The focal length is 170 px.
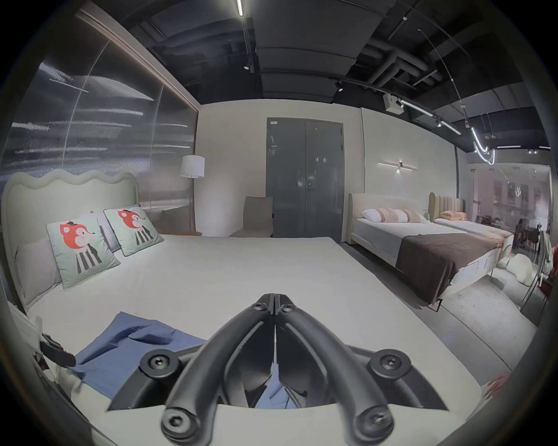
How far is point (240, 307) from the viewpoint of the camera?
0.49 meters

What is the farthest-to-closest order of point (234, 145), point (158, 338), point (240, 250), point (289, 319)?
point (234, 145) > point (240, 250) > point (158, 338) > point (289, 319)

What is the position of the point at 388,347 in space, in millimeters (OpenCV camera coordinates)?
(287, 323, 288)

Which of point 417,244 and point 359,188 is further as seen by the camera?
point 359,188

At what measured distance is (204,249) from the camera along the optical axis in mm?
1061

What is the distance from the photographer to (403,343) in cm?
28.4

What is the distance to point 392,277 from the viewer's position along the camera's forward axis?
157.2 cm

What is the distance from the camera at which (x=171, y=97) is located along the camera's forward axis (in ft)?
5.42

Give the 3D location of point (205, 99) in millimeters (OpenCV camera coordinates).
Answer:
(-1492, -2542, 2526)

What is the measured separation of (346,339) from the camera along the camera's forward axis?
0.35m

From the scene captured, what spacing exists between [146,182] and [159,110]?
3.416 ft

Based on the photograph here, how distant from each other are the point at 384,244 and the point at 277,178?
6.589 feet

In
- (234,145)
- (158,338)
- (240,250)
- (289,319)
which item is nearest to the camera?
(289,319)

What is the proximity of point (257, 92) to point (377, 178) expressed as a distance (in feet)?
9.57

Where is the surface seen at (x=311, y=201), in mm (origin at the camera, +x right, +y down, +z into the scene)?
(592, -405, 2942)

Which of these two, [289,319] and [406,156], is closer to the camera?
[289,319]

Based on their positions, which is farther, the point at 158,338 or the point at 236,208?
the point at 236,208

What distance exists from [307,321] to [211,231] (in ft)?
10.14

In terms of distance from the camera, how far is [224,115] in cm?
260.7

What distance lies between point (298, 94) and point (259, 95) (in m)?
0.75

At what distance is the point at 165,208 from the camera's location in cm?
201.1

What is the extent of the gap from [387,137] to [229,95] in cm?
336.1

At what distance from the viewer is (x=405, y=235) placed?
4.795 ft
